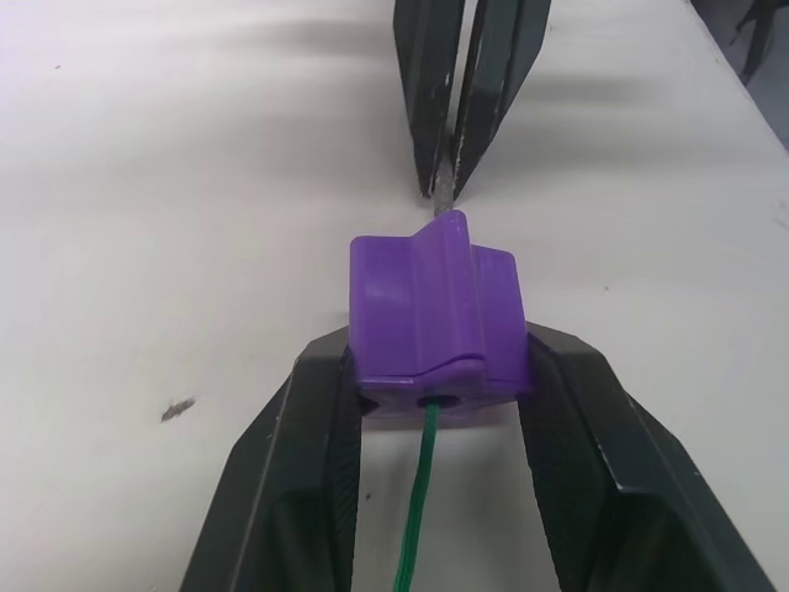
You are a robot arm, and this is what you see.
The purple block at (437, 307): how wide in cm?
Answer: 3.1 centimeters.
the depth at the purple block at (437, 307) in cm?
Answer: 8.1 centimeters.
